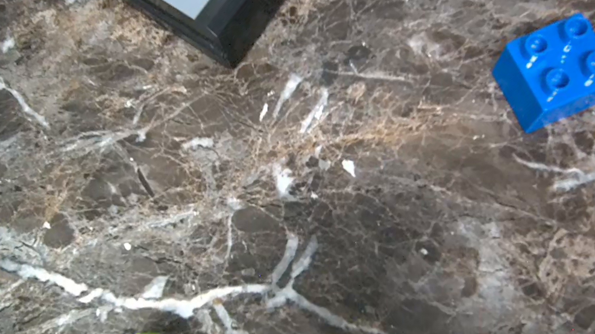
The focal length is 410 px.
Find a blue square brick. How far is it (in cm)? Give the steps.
Position in the image: (557, 71)
Edge pixels: (534, 32), (577, 112)
Apparent size = sqrt((577 - 534)**2 + (112 - 32)**2) = 91 px
Actual size ~ 3.5 cm
Distance from the camera = focal length * actual size / apparent size = 410 * 3.5 / 91 = 15.8 cm
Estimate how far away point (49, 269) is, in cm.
20.0
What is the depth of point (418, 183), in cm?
18.0
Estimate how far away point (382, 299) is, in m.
0.17
